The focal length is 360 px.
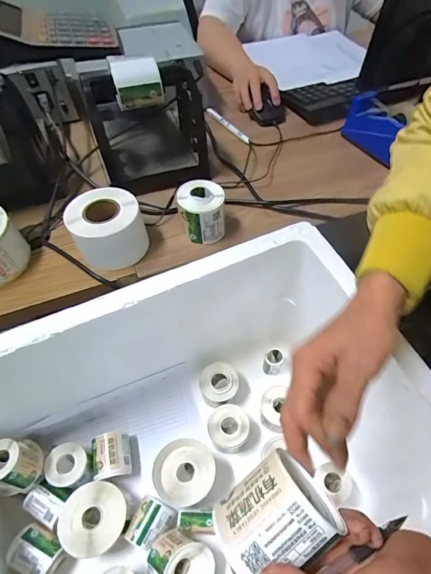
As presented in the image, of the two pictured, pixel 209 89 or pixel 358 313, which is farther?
pixel 209 89

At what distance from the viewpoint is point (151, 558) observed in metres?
0.46

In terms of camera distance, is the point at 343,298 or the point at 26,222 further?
the point at 26,222

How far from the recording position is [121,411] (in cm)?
61.5

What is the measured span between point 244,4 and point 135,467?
90.1 centimetres

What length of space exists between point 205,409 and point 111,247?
34.4cm

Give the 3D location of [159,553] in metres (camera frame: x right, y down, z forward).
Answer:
(-0.073, 0.354, 0.456)

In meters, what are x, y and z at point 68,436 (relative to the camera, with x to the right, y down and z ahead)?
(-0.243, 0.250, 0.597)

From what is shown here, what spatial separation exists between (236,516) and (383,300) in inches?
6.95

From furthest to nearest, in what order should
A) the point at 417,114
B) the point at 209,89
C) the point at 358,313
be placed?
the point at 209,89, the point at 417,114, the point at 358,313

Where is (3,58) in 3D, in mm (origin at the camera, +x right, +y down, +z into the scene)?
(-288, -312, 531)

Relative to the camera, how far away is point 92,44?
1.817 ft

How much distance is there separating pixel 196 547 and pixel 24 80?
2.268 ft

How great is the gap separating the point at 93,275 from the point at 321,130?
0.47 meters

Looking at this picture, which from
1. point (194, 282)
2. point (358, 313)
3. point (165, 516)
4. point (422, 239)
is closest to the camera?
point (358, 313)

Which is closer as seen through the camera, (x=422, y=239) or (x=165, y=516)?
(x=422, y=239)

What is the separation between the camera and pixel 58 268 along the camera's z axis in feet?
1.57

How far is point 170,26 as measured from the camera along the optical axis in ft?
2.09

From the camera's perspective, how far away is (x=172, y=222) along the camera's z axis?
0.52 meters

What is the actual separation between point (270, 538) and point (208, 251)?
1.174 ft

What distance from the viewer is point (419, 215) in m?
0.29

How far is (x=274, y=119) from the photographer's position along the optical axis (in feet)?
2.10

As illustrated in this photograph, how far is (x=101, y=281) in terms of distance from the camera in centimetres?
46.3
